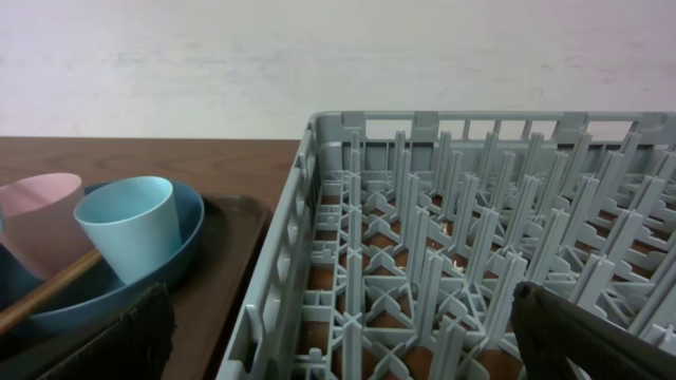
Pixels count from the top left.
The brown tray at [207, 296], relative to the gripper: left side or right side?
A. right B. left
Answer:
B.
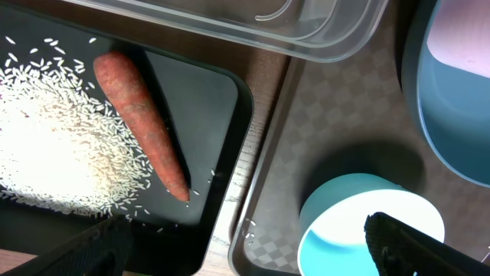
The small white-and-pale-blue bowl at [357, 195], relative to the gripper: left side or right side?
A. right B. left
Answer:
A.
